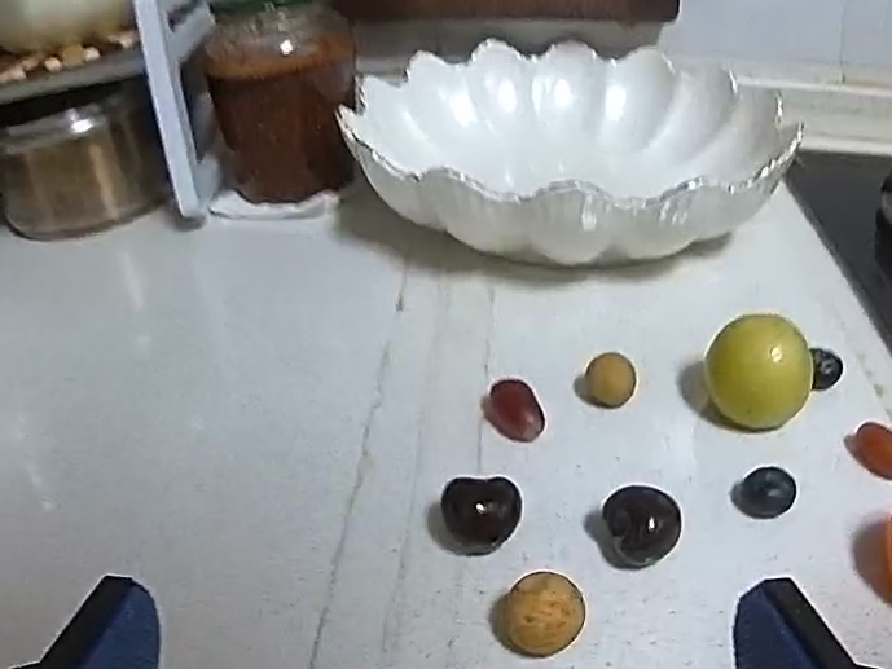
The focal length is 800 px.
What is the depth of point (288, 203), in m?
0.522
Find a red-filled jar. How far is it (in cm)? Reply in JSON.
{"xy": [281, 105], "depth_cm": 47.6}
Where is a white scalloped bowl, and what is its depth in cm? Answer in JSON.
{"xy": [715, 215], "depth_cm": 39.0}
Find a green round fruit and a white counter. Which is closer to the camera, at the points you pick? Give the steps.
Green round fruit: pixel (760, 370), depth ≈ 30.5 cm
White counter: pixel (3, 422), depth ≈ 36.1 cm
Depths: 30.5 < 36.1
Answer: green round fruit
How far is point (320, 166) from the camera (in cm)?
51.2
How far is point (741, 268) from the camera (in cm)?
43.1
